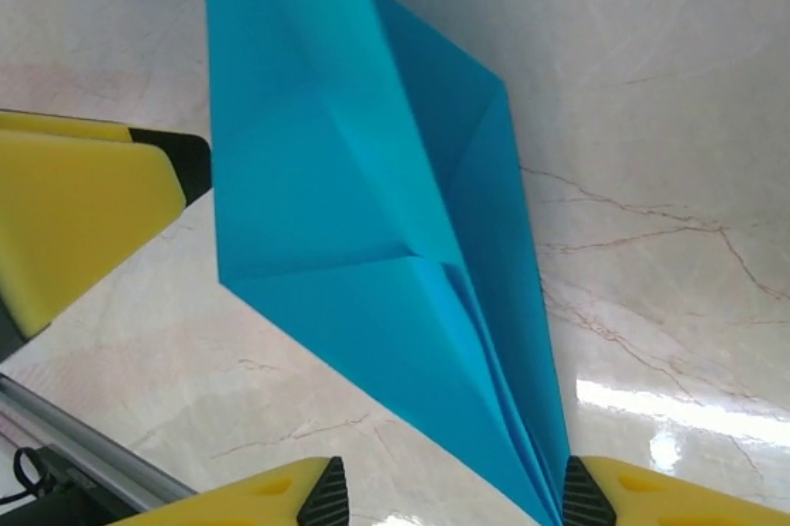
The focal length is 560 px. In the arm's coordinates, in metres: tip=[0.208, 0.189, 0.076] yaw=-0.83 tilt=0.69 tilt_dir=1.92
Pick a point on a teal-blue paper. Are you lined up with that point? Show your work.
Teal-blue paper: at (375, 231)
Spot straight below the gripper: (609, 363)
Gap right in the image ~ -0.063 m
Gap up in the image ~ 0.033 m
Image right, in the arm's axes = (cos(yaw), sin(yaw)) = (cos(-0.83), sin(-0.83)) = (0.675, -0.738)
Image up, in the arm's axes = (-sin(yaw), cos(yaw)) = (0.738, 0.675)
Move = gap right * image right + gap up * image up = -0.063 * (0.675, -0.738) + 0.033 * (0.738, 0.675) = (-0.018, 0.069) m
Goal = tip + move = (0.208, 0.189) + (-0.018, 0.069) = (0.190, 0.258) m
Distance to move = sqrt((-0.018)**2 + 0.069**2) = 0.071 m
Lined up (within 0.02 m)? 0.071 >= 0.02, so no
